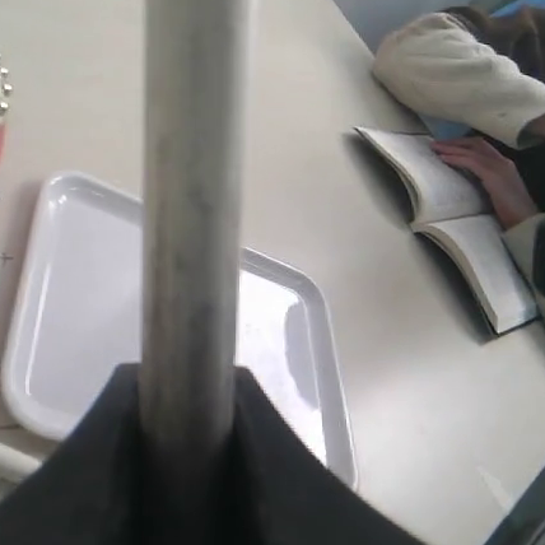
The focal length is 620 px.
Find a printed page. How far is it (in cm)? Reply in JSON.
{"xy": [471, 240], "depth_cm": 69.8}
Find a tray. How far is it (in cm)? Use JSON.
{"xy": [75, 318], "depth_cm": 38.6}
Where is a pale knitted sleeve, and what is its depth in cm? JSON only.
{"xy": [448, 77], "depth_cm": 80.3}
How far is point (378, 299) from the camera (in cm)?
58.3
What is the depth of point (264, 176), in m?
0.593
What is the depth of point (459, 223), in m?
0.714
